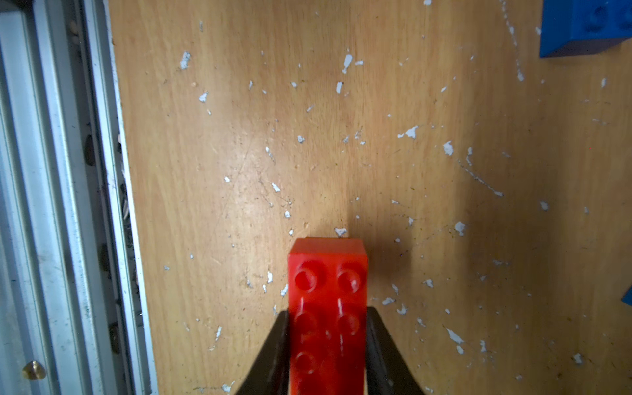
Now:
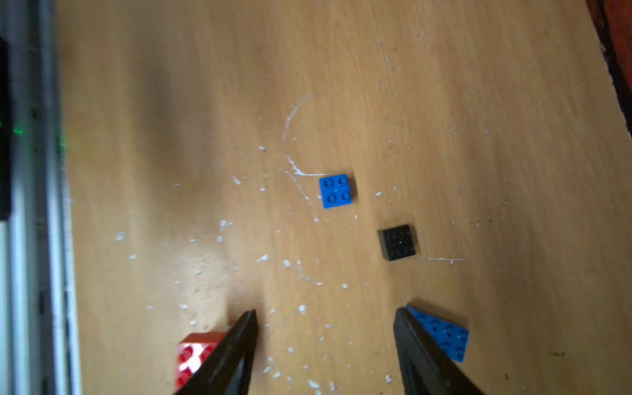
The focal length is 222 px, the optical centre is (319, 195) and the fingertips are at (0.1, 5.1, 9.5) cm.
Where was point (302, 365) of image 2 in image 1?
[442, 308]
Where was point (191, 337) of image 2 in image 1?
[298, 244]
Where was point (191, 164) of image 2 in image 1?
out of view
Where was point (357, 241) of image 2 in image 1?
[593, 131]
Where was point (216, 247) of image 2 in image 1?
[332, 101]
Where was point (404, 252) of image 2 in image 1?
out of view
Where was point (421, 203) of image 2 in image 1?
out of view
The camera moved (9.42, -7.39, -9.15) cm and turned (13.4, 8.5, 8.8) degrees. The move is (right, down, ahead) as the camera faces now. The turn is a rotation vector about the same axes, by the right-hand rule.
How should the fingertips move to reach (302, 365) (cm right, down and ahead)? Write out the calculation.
Same point in image 1: (442, 308)
Lens distortion: small
With the camera's turn undone = (442, 308) rotated by (-13.4, -8.5, -8.8) degrees = (437, 350)
Disparity in x = 437 - 302 = 135 px
Pixels from centre = 437 - 319 = 118 px
Depth = (focal length * move right - pixels from centre * move ahead) / disparity = (222 * 9.42 - 118 * (-9.15)) / 135 = (2091.24 - (-1079.7)) / 135 = 3170.94 / 135 = 23.5 cm
Right of the camera ≈ -1.9 cm
Down from the camera ≈ 16.8 cm
From the fingertips = (right, down, depth) - fingertips = (-1.9, 16.8, 23.5) - (0.1, 5.1, 9.5) = (-2.0, 11.7, 14.0) cm
If I closed now, would that point be between the fingertips? no
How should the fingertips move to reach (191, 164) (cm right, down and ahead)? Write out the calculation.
Same point in image 1: out of view, so can't triangulate
Estimated depth ≈ 25.3 cm
Right of the camera ≈ -14.7 cm
Down from the camera ≈ -3.3 cm
From the fingertips = (right, down, depth) - fingertips = (-14.7, -3.3, 25.3) - (0.1, 5.1, 9.5) = (-14.8, -8.4, 15.8) cm
If I closed now, would that point be between the fingertips? no
